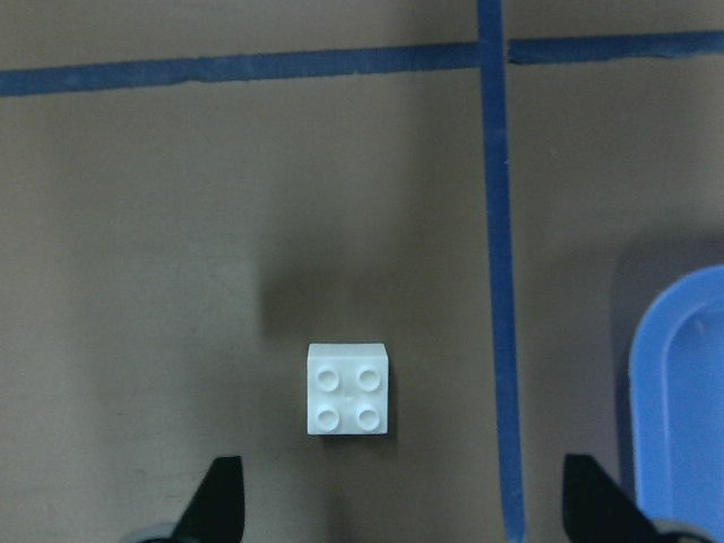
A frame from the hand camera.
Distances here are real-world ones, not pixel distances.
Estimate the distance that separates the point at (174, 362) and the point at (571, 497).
Roughly 15.8cm.
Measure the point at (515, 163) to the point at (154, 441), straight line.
Roughly 19.1cm.
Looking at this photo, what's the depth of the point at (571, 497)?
Roughly 13.9cm.
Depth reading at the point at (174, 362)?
Roughly 22.0cm.
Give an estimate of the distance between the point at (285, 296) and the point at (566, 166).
Roughly 12.8cm.
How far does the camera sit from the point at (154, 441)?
Roughly 22.3cm.
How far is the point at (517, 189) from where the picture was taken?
Roughly 21.7cm.
